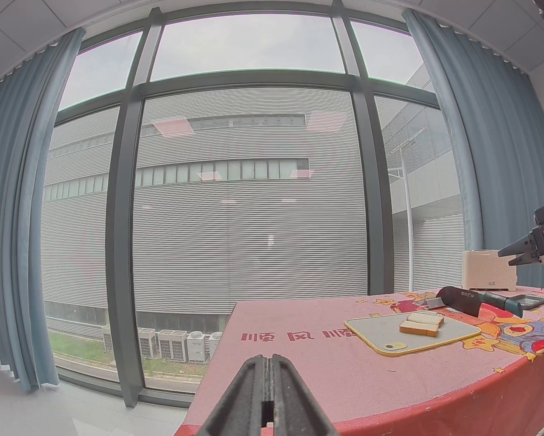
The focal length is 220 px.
Could you tell me how far apart pixel [98, 235] and pixel [339, 172] really are (inches)? Roughly is fine. Answer in JSON.
=> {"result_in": 60}
Could you tell me how far apart pixel [208, 290] and pixel [250, 193] really are (inches)? Roughly is fine. Answer in JSON.
=> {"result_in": 23}
Could you tell me how far apart pixel [117, 271] and pixel [294, 272] really are (inches)? Roughly is fine. Answer in JSON.
=> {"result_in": 39}
Tell me the distance from the viewpoint to pixel [339, 172]. (Unit: inches) Roughly is fine. Answer in JSON.
=> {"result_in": 50}
So how far away from us is pixel [98, 235] in this picture (inches)? Roughly is fine. Answer in JSON.
=> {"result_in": 44}
Let me know the depth of pixel [294, 272]. (Unit: inches) Roughly is fine. Answer in JSON.
=> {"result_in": 46}
